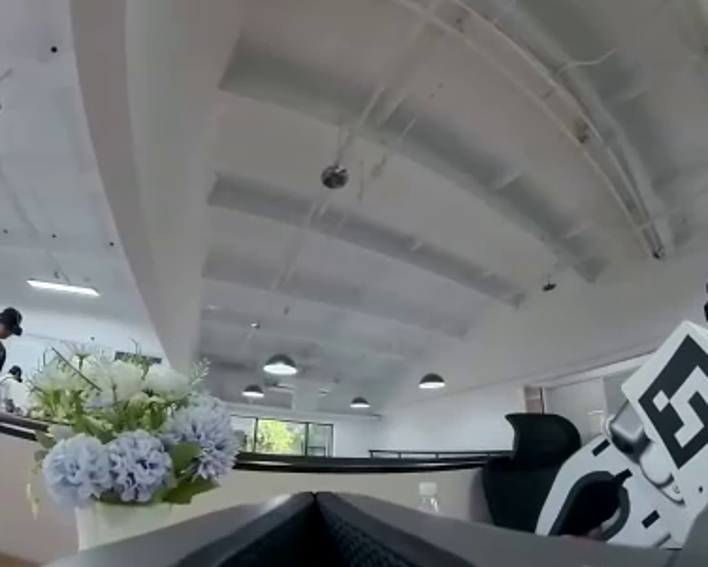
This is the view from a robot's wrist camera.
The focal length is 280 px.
[request] Is distance camera to the surface at (356,240) smaller than 300 cm?
[reply] no
[request] Length of the straight line joining the surface at (356,240) and the surface at (477,464) in centimetres?
[reply] 321 cm
[request] I'm trying to figure out if the surface at (72,334) or the surface at (145,447) is closer to the camera. Which?
[reply] the surface at (145,447)
